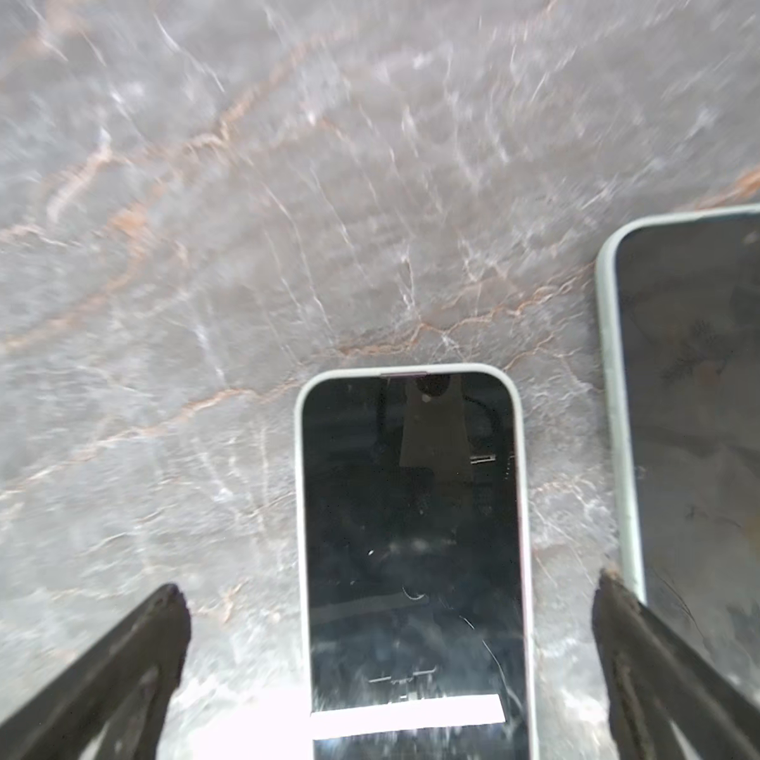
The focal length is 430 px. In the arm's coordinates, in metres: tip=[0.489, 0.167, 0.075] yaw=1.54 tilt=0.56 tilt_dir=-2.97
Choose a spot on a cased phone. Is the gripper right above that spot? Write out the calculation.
Cased phone: at (413, 513)
Where the gripper would land: (400, 539)
Offset right in the image ≈ 0.005 m
Offset up in the image ≈ 0.008 m
Image right, in the arm's axes = (cos(yaw), sin(yaw)) = (cos(1.54), sin(1.54)) = (0.031, 1.000)
Image up, in the arm's axes = (-sin(yaw), cos(yaw)) = (-1.000, 0.031)
Move = offset right · image right + offset up · image up = 0.005 · (0.031, 1.000) + 0.008 · (-1.000, 0.031) = (-0.008, 0.005) m
Target = tip + move = (0.489, 0.167) + (-0.008, 0.005) = (0.481, 0.172) m
Distance to move = √((-0.008)² + 0.005²) = 0.009 m
Lined up (within 0.02 m)? 0.009 < 0.02, so yes
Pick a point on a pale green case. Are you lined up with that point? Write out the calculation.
Pale green case: at (749, 453)
Where the gripper would land: (400, 539)
Offset right in the image ≈ 0.108 m
Offset up in the image ≈ 0.026 m
Image right, in the arm's axes = (cos(yaw), sin(yaw)) = (cos(1.54), sin(1.54)) = (0.031, 1.000)
Image up, in the arm's axes = (-sin(yaw), cos(yaw)) = (-1.000, 0.031)
Move = offset right · image right + offset up · image up = 0.108 · (0.031, 1.000) + 0.026 · (-1.000, 0.031) = (-0.023, 0.109) m
Target = tip + move = (0.489, 0.167) + (-0.023, 0.109) = (0.466, 0.276) m
Distance to move = √((-0.023)² + 0.109²) = 0.111 m
Lined up (within 0.02 m)? 0.111 ≥ 0.02, so no
